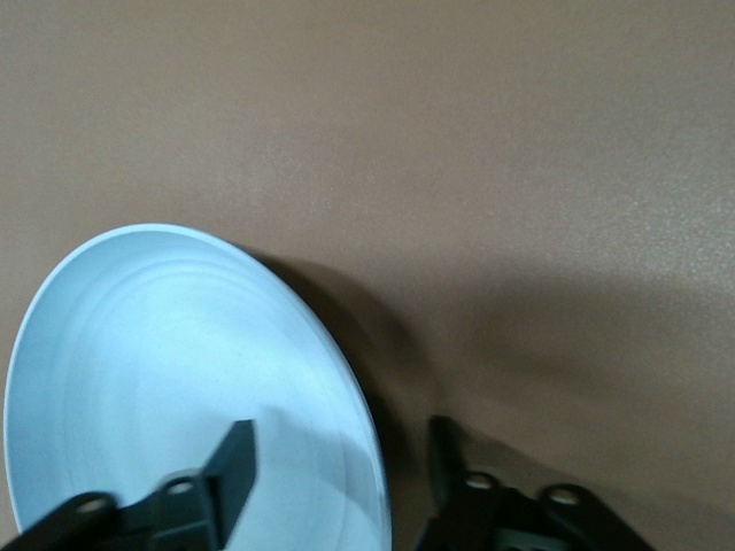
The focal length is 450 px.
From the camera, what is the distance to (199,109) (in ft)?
0.68

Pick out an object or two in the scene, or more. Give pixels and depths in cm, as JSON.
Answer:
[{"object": "blue plate", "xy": [173, 367], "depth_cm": 20.1}]

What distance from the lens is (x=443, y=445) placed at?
0.13 metres

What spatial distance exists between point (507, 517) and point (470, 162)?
0.10 metres

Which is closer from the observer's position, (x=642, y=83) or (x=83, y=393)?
(x=642, y=83)

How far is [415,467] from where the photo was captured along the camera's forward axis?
0.16 meters

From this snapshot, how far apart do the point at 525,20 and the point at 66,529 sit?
0.609ft

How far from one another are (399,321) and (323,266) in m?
0.04

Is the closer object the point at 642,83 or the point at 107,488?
the point at 642,83

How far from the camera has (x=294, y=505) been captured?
173mm

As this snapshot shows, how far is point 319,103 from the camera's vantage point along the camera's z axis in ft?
0.58

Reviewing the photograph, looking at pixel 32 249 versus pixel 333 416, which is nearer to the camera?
pixel 333 416

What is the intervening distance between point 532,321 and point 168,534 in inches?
4.37

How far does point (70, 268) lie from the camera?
0.636ft

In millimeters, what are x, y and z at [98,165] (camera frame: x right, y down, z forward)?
(-148, -61, 239)

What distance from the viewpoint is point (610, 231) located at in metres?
0.13

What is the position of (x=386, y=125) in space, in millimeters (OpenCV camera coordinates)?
(6, -56, 162)

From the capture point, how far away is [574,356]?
0.13 meters
